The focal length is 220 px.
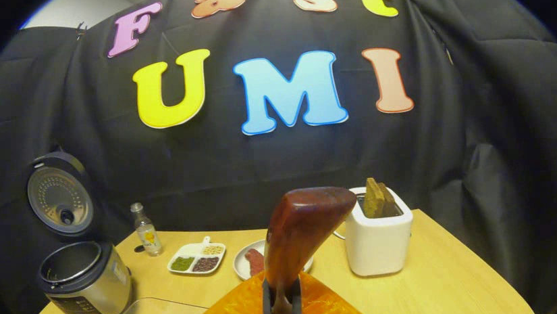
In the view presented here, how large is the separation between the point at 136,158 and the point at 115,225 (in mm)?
406

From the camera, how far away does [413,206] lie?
81.6 cm

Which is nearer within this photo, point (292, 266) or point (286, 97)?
point (292, 266)

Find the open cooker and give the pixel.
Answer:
(84, 278)

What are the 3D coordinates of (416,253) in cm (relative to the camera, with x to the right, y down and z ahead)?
(36.4, 27.4, 42.2)

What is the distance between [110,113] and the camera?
0.708 metres

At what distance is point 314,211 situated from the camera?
0.255ft

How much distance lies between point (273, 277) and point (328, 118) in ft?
2.413

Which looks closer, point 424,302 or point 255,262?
point 424,302

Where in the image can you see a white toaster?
(379,240)

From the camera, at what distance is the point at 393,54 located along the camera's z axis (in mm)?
737

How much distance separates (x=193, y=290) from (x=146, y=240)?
10.82 inches

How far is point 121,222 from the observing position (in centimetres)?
75.9

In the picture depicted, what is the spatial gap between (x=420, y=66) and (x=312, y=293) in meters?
1.058

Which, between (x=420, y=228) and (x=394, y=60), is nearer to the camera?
(x=420, y=228)

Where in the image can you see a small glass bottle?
[146,229]

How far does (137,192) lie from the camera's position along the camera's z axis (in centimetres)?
75.4

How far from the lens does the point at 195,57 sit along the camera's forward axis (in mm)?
717

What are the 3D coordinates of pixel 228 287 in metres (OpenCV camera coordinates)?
(-0.122, 0.348, 0.413)

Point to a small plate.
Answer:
(240, 265)

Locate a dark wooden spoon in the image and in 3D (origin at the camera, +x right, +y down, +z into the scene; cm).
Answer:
(301, 229), at (0.9, 3.2, 8.0)

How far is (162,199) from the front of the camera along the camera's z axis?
0.774 meters
